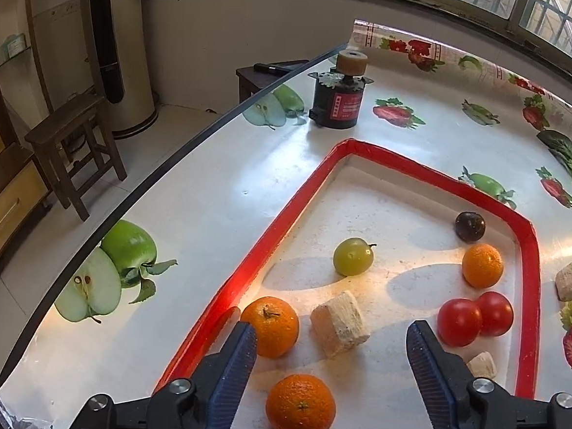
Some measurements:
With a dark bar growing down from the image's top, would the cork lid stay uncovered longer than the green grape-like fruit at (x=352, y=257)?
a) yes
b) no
b)

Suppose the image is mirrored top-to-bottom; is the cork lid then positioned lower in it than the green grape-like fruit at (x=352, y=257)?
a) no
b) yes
b)

